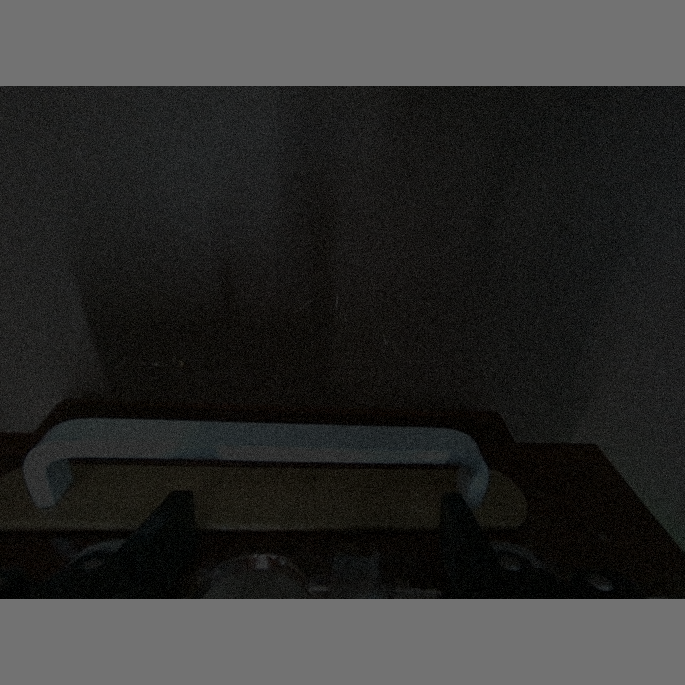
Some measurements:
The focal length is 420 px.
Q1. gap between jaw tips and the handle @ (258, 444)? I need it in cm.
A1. approx. 3.6 cm

